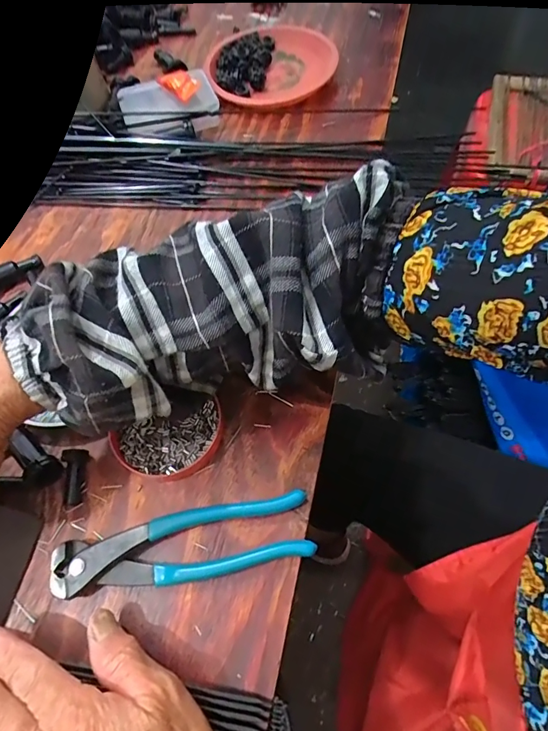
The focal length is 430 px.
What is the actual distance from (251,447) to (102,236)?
26.2 centimetres

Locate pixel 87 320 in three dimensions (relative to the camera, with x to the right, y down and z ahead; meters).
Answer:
(-0.093, -0.022, 0.212)

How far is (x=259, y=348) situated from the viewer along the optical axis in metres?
0.242

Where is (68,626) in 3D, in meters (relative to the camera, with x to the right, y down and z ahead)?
(-0.127, 0.162, 0.265)

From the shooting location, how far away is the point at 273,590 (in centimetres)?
26.6

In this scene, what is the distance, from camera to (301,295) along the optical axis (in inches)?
8.23

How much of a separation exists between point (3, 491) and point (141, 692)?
0.165 metres

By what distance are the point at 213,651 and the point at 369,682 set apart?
32.7 cm

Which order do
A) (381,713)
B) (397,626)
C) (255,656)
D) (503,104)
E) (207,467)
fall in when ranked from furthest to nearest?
(503,104), (397,626), (381,713), (207,467), (255,656)

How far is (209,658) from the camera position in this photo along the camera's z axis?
0.831 feet

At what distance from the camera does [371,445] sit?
1.630 ft

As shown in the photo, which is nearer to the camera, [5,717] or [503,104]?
[5,717]

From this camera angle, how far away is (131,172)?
1.467 feet

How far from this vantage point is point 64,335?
0.196 meters

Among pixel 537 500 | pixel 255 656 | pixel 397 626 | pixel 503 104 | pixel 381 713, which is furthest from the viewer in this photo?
pixel 503 104

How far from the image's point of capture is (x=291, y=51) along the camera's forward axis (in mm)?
525

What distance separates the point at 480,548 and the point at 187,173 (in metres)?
0.485

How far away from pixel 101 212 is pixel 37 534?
30.4 cm

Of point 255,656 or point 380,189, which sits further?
point 255,656

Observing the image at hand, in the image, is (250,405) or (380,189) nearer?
(380,189)

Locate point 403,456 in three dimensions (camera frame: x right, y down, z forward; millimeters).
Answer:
(145, 103, 481)

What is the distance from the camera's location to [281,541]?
280 millimetres

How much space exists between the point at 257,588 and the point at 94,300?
197 mm
